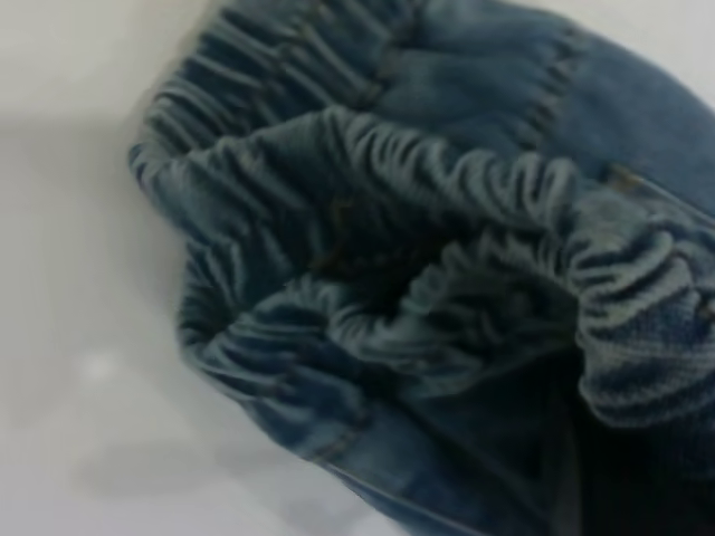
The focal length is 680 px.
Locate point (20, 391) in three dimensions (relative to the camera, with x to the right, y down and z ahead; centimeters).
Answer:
(-6.5, 2.2, 13.0)

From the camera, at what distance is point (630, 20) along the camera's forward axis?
21.7cm

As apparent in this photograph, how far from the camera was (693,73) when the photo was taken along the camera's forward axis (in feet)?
0.748

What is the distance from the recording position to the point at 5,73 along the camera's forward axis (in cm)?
13.6

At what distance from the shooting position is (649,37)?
0.723 feet

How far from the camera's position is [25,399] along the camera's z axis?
13.1cm

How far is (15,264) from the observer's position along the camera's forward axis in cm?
13.2

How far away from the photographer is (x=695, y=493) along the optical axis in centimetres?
9.5

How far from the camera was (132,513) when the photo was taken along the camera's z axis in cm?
13.8

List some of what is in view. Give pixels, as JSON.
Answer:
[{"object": "gathered waistband", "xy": [447, 280]}]
